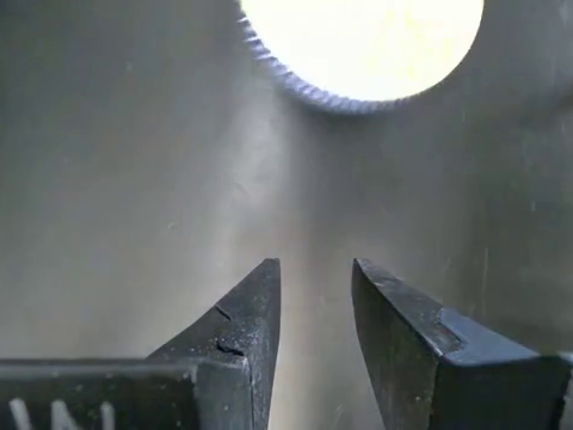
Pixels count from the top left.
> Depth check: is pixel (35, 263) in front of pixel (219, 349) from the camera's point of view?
nope
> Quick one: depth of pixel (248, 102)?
27.6 centimetres
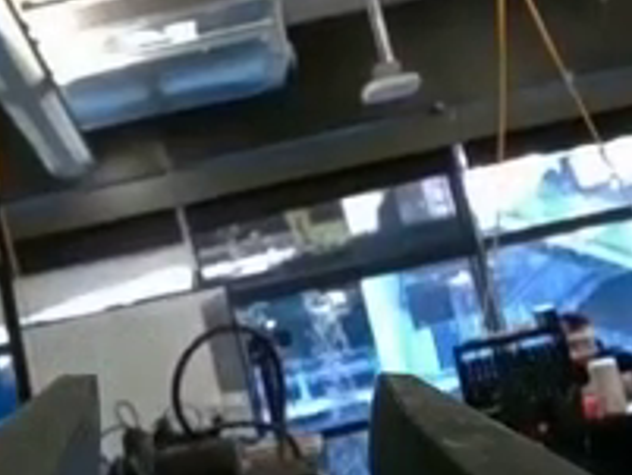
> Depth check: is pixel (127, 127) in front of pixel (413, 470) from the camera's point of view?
nope
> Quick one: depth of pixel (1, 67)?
362.6 centimetres
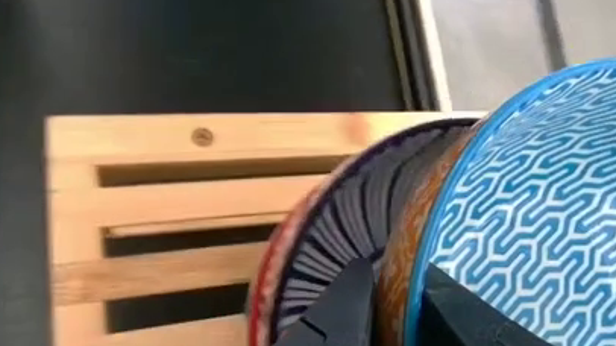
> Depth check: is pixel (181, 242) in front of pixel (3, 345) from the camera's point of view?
yep
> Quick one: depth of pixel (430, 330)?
7.8 centimetres
